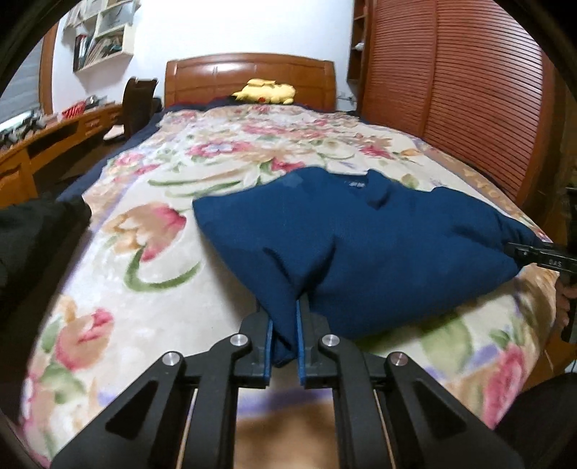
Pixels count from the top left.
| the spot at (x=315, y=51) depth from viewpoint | 143 centimeters. |
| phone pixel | Not visible. |
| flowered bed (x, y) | (x=144, y=318) |
